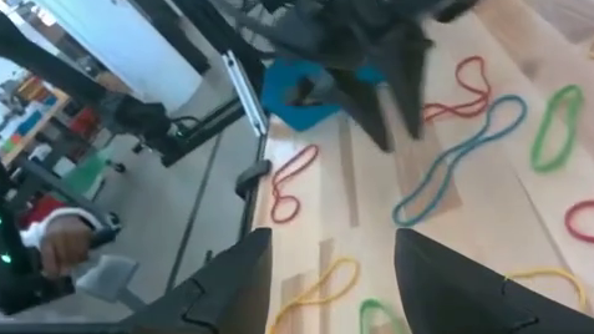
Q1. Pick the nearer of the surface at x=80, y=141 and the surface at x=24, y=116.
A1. The surface at x=24, y=116

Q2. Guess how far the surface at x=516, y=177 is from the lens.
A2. 0.29 m

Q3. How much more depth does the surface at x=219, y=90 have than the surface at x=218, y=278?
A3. 3.67 m

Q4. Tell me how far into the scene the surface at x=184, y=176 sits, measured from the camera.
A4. 3.11 m

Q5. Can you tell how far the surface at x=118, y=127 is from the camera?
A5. 0.74 m

